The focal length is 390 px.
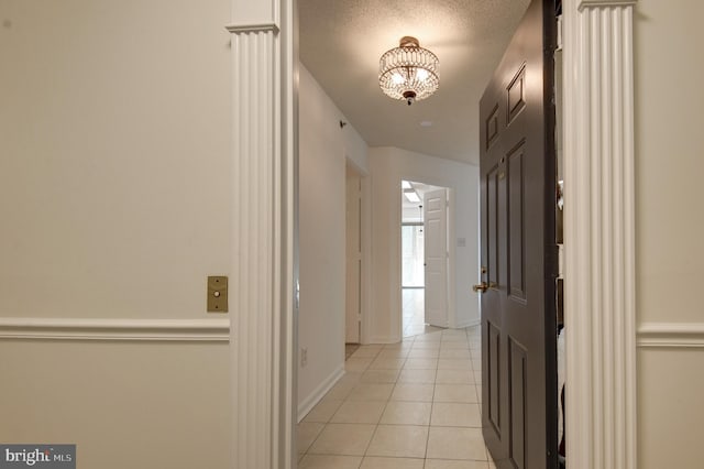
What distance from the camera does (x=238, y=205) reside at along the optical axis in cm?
108

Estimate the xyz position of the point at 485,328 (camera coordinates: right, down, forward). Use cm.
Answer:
(75, 53, 221)

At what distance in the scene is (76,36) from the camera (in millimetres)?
1188

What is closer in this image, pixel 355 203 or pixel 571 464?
pixel 571 464

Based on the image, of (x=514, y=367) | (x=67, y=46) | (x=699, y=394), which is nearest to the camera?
(x=699, y=394)

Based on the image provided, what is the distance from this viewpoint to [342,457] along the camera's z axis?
7.17 ft

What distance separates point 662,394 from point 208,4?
163cm

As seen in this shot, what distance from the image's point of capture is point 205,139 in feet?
3.74

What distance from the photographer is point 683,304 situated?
102 cm

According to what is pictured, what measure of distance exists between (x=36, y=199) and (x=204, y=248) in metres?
0.55

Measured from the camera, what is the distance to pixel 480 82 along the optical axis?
3045 mm

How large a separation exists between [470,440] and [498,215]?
1396mm

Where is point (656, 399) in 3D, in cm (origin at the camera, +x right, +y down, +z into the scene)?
(78, 42, 101)

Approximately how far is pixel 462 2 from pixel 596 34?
125 centimetres

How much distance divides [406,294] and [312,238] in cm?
867

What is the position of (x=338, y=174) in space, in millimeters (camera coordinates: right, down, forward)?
(-133, -578, 3795)

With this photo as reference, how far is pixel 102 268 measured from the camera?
1.17 metres

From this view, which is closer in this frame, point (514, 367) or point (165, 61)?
point (165, 61)

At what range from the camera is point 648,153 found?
40.3 inches

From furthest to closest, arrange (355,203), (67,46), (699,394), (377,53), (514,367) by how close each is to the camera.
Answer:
(355,203), (377,53), (514,367), (67,46), (699,394)

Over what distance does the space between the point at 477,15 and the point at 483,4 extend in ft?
0.35

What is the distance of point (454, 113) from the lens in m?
3.79

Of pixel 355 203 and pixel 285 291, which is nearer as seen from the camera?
pixel 285 291
